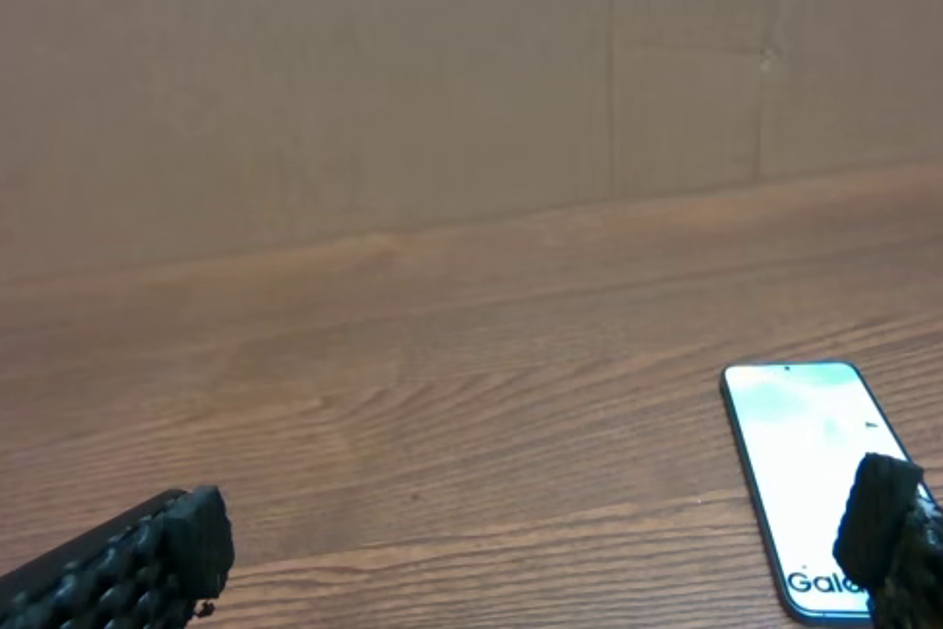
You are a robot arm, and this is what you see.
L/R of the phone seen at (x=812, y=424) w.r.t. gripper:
right
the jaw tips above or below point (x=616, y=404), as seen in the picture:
below
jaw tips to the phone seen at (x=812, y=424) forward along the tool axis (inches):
8
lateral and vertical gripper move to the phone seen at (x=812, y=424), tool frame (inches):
6 to the right, then 5 down
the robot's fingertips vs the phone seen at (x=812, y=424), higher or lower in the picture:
lower
